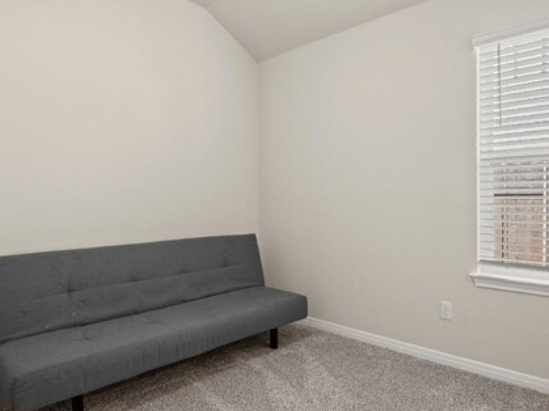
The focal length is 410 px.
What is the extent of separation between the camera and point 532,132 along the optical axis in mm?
2372

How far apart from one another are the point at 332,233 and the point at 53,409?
2176mm

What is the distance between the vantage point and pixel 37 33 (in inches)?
101

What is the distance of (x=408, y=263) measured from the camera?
292 centimetres

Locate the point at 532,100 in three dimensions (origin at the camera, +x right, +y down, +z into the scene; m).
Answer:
(1.49, -0.61, 2.36)

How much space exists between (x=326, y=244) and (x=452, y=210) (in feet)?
3.52

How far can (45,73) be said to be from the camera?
2.59 meters

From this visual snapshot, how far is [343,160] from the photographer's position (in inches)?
128

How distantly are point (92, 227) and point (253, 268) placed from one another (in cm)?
126

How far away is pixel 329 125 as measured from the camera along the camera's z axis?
3353 millimetres

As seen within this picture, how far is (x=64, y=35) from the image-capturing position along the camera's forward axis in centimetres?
267

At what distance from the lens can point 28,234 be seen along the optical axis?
253 centimetres

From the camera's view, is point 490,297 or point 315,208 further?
point 315,208

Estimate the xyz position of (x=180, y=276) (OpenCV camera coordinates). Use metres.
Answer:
(-0.66, 0.50, 2.94)

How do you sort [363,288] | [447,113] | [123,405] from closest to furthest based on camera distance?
[123,405] < [447,113] < [363,288]

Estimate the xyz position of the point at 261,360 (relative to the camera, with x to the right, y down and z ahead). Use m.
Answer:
(-0.09, 1.04, 2.81)

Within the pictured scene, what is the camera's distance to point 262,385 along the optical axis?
8.04 feet

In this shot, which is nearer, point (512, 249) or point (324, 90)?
point (512, 249)

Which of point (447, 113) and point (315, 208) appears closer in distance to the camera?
point (447, 113)

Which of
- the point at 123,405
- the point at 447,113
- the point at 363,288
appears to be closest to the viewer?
the point at 123,405

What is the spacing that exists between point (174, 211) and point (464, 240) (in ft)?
6.90

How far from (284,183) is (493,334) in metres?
1.97

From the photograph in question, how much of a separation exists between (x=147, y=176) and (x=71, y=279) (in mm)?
946
